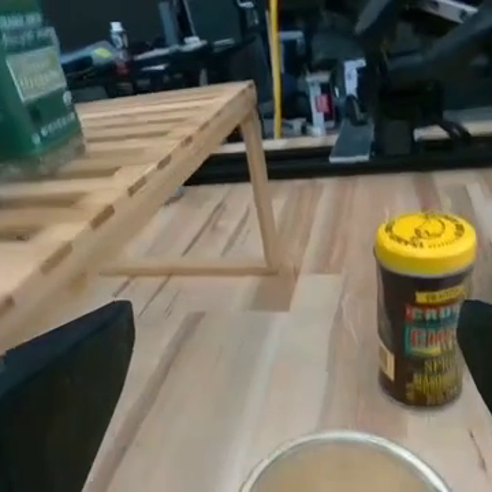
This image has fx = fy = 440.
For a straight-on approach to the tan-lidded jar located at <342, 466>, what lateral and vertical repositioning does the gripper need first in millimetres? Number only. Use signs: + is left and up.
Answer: [-17, -50]
